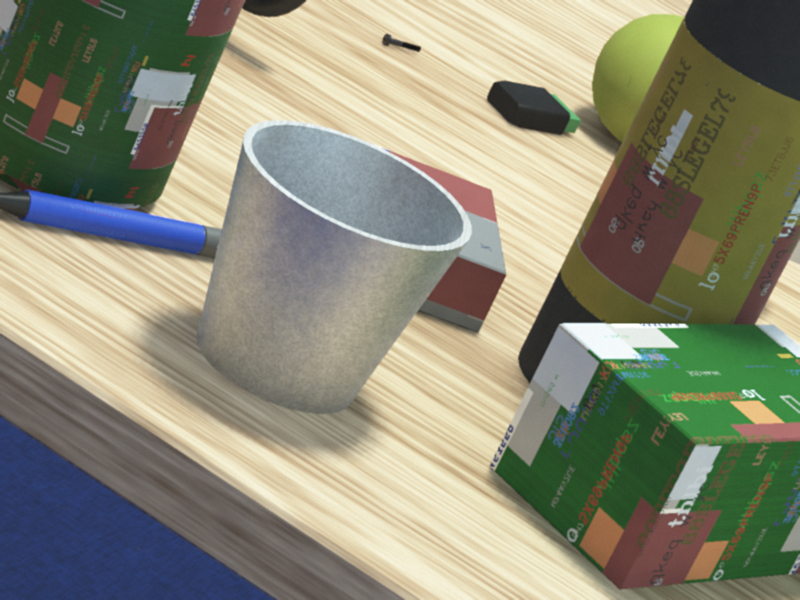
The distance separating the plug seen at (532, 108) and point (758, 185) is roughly 12.4 inches.
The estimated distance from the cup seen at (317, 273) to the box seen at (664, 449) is 5.2 inches.
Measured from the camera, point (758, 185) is 44.9 inches away.
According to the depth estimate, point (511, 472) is 43.6 inches from the camera.
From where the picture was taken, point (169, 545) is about 97.5 inches away.
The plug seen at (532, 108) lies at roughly 56.9 inches from the camera.
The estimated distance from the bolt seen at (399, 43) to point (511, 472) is 16.1 inches.
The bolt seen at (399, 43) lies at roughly 58.0 inches from the camera.
